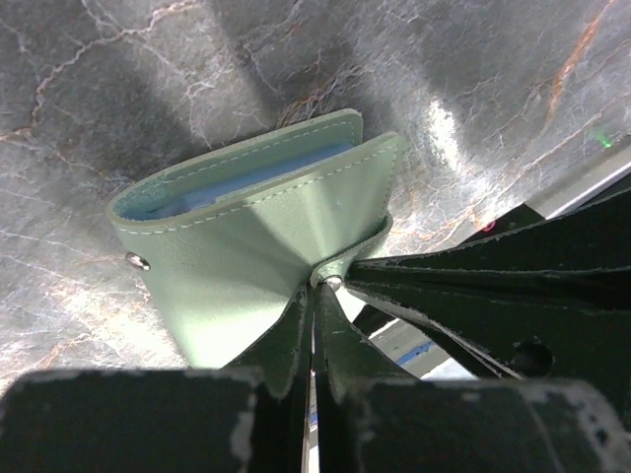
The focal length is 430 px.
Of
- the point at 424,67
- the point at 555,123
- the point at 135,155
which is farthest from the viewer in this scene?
the point at 555,123

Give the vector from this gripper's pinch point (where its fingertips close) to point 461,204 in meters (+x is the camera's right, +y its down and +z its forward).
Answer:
(0.065, -0.033, 0.039)

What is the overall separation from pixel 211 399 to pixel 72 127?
0.277ft

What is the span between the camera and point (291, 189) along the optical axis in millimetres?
111

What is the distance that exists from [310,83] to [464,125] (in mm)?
68

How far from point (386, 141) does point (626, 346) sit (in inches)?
2.94

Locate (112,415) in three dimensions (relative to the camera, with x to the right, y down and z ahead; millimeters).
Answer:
(-15, 13, 32)

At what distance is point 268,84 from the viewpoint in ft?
0.352

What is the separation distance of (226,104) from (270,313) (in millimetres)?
73

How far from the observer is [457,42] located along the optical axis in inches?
4.92

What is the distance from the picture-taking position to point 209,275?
122 millimetres

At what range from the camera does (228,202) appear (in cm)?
10.7

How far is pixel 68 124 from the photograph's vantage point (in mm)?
93

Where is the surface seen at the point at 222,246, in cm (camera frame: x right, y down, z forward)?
(-2.5, 0.3, 11.5)

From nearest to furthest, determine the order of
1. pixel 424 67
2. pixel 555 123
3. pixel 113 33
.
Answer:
pixel 113 33
pixel 424 67
pixel 555 123

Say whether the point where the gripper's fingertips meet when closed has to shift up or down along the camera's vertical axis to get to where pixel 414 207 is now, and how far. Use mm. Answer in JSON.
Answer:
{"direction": "up", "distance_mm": 31}

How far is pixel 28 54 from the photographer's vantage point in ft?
0.266

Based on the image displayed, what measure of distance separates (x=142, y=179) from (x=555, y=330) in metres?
0.098

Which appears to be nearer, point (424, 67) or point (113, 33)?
point (113, 33)

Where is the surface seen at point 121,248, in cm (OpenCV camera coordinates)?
(-5.6, 0.4, 12.3)

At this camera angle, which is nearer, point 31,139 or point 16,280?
point 31,139

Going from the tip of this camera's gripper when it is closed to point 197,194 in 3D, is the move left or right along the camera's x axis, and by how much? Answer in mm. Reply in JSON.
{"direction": "left", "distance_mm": 30}

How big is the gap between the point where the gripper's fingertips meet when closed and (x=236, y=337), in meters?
0.032

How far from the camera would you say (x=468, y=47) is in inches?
5.05

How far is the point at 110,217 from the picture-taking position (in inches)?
3.99

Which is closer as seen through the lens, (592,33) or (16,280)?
(16,280)

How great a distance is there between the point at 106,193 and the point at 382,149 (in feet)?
0.242
